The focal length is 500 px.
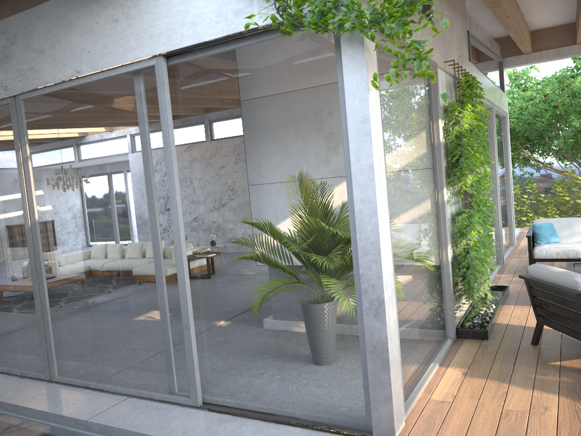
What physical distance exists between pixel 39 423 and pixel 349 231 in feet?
9.84

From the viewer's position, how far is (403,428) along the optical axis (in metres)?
3.29

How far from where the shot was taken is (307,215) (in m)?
3.42

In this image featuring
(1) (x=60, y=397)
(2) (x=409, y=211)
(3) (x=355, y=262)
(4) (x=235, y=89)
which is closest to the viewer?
(3) (x=355, y=262)

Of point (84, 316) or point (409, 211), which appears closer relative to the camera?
point (409, 211)

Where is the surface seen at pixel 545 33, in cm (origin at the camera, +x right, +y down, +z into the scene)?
(479, -346, 945)

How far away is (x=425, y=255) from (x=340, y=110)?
163 centimetres

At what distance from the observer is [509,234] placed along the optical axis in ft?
32.1

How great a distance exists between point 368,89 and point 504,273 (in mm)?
5632

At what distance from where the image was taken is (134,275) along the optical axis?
13.7ft

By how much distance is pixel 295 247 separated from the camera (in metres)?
3.49

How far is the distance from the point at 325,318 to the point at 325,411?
0.67 m

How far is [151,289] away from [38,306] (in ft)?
4.98

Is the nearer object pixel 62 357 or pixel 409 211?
pixel 409 211

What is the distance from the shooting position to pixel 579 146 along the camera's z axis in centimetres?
1386

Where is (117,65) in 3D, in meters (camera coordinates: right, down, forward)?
(-1.37, -1.21, 3.99)

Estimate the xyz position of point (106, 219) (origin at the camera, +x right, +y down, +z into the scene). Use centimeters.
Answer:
(-155, 2, 425)

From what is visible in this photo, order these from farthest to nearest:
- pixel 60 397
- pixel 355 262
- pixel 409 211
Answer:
pixel 60 397, pixel 409 211, pixel 355 262

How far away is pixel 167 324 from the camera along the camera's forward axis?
13.3ft

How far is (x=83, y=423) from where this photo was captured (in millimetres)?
3944

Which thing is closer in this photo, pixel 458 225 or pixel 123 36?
pixel 123 36

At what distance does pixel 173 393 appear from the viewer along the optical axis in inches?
161

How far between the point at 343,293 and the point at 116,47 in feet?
8.58
